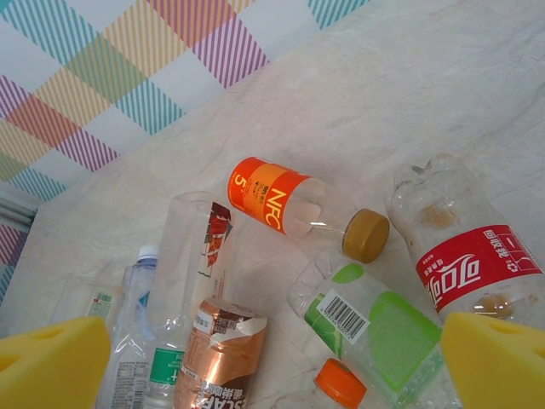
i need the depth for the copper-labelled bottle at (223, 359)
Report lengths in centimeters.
24.8 cm
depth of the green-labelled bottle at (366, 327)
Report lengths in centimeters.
19.9 cm
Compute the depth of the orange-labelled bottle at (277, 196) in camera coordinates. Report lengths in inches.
11.3 in
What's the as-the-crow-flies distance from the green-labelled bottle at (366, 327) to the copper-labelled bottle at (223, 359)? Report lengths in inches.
4.4 in
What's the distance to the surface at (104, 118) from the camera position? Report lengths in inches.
23.1 in
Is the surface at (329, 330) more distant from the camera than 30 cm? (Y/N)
N
